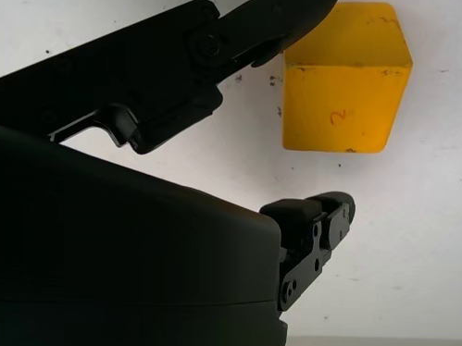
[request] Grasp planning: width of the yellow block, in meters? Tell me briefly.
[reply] Maybe 0.047 m.
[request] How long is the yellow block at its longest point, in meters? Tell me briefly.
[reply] About 0.066 m.
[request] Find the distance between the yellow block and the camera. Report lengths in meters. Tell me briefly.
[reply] It's 0.136 m away.
